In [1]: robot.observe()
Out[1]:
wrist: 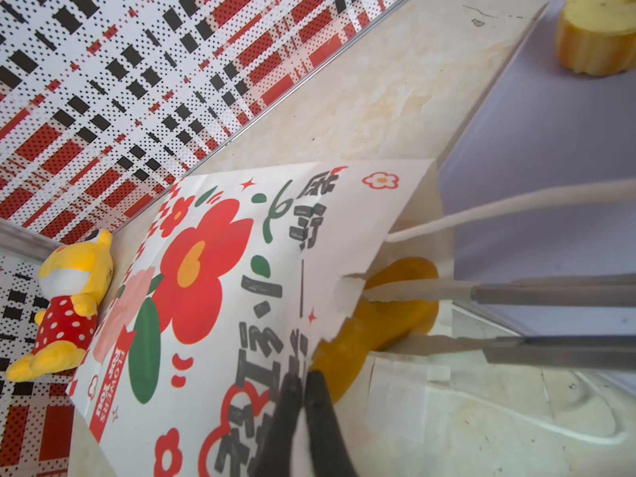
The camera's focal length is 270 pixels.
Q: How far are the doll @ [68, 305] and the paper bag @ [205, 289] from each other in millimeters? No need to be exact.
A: 364 mm
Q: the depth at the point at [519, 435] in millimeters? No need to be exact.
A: 190 mm
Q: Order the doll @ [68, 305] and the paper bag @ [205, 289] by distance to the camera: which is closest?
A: the paper bag
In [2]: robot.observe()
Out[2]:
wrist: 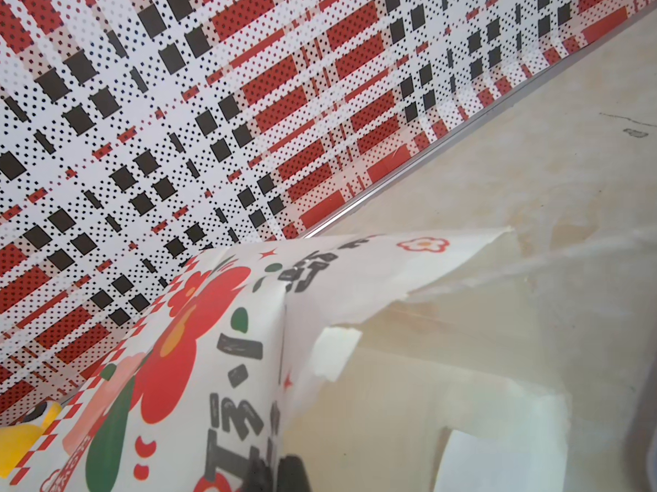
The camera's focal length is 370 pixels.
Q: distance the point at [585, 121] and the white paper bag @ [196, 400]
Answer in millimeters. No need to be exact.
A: 493 mm
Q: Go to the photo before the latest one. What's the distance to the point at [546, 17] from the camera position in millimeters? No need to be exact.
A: 328 mm
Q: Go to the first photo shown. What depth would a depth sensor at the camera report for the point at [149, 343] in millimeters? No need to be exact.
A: 159 mm
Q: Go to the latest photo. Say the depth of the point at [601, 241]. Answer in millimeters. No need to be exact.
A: 334 mm
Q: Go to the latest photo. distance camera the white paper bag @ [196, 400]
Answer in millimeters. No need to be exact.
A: 119 mm
